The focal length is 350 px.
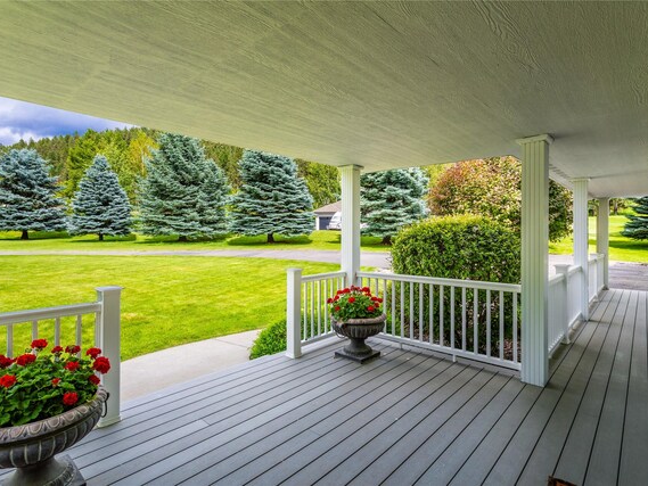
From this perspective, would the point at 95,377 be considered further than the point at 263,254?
No

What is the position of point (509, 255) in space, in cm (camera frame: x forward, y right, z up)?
(483, 256, -17)

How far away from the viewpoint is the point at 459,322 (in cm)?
494

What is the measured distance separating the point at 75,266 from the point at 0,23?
44.3 ft

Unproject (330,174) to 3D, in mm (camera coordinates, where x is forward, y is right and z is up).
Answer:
(26339, 505, 5176)

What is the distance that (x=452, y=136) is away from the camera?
138 inches

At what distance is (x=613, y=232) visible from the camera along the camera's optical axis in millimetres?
26333

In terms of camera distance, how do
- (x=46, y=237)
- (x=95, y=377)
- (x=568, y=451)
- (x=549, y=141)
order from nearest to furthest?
(x=95, y=377) < (x=568, y=451) < (x=549, y=141) < (x=46, y=237)

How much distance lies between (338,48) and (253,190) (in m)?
15.0

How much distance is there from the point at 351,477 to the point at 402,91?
2508 mm

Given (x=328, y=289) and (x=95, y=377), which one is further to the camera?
(x=328, y=289)

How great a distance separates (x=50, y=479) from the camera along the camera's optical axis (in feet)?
6.17

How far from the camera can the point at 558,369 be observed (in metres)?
3.93

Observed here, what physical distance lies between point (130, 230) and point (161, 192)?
3.14 metres

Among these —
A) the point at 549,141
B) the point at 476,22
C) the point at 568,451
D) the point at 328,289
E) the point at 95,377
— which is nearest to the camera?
the point at 476,22

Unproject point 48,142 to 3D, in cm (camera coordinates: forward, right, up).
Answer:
(2134, -1714, 623)

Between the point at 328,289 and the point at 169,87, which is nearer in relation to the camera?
the point at 169,87

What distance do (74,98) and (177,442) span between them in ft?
8.35

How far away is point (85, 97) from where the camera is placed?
2414 mm

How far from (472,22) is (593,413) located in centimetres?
319

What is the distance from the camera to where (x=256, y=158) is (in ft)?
52.2

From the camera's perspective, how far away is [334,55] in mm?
1898

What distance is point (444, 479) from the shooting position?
2.10 metres
